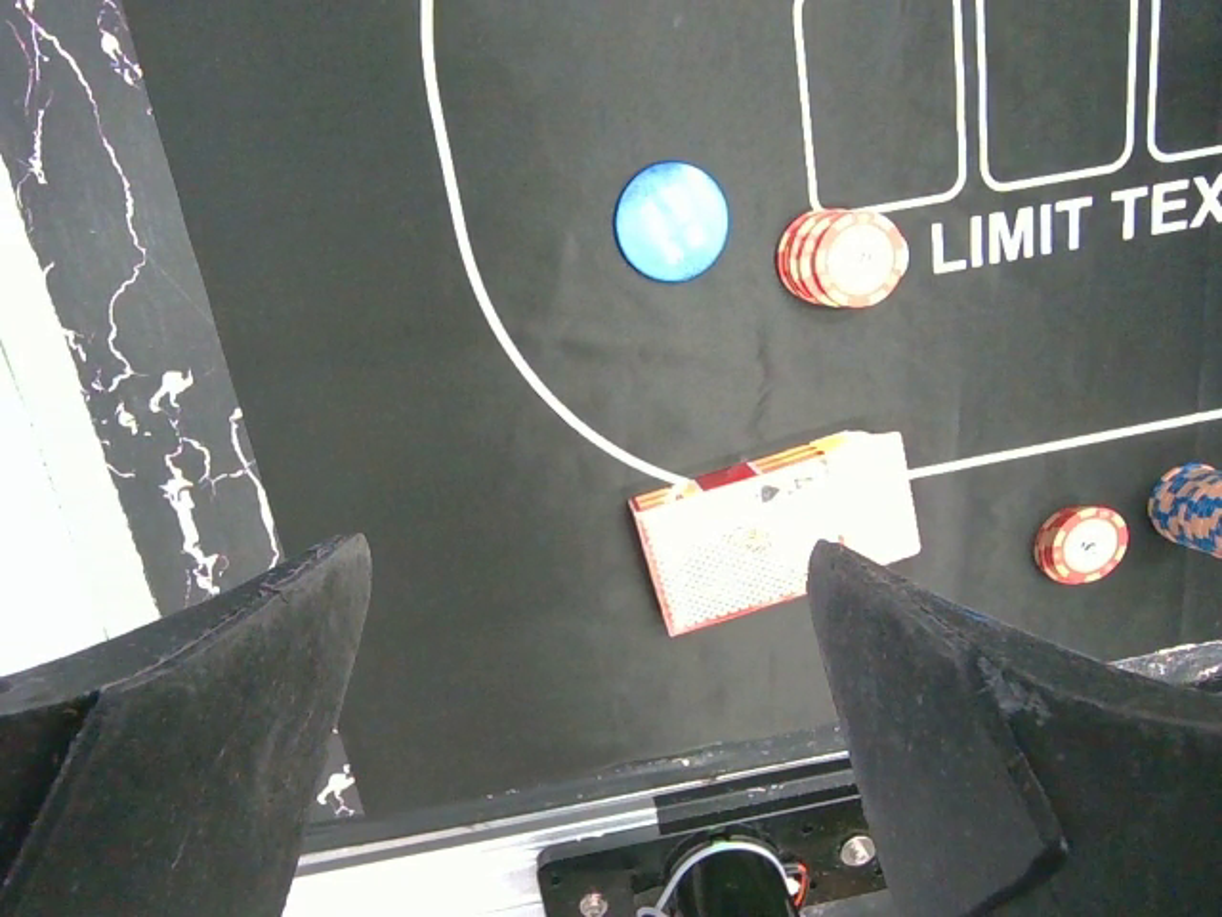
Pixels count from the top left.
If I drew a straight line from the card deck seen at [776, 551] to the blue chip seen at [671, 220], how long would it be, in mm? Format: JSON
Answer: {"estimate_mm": 155}
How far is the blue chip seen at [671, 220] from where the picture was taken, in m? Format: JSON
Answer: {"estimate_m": 0.318}
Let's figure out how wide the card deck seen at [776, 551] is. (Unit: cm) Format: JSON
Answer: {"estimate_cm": 6.7}
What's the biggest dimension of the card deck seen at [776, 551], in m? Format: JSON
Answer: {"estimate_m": 0.128}
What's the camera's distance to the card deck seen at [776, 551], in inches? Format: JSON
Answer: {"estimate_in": 13.6}
